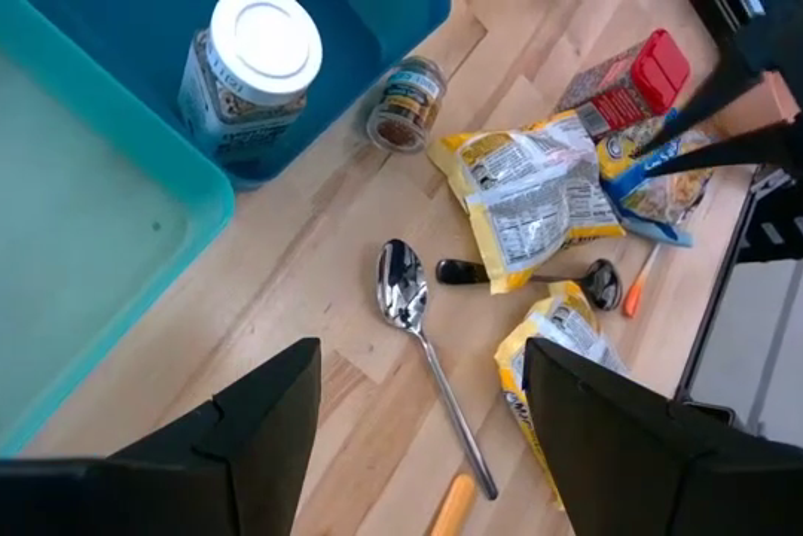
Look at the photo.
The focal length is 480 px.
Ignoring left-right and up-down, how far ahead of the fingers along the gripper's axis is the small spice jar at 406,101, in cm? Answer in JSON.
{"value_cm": 23}
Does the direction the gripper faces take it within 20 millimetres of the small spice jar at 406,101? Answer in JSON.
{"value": false}
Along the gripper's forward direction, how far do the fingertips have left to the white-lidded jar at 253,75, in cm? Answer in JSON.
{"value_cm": 10}
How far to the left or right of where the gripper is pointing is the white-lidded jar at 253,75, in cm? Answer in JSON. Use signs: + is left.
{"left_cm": 6}
